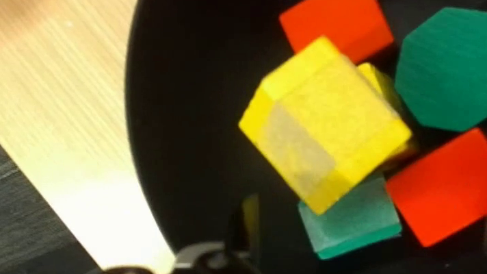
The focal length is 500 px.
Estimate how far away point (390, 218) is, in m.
0.175
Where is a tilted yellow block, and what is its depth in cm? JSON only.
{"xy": [328, 125], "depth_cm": 14.5}
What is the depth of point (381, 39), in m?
0.170
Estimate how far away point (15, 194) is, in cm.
142.8
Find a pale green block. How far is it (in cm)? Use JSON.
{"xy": [353, 219], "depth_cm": 17.7}
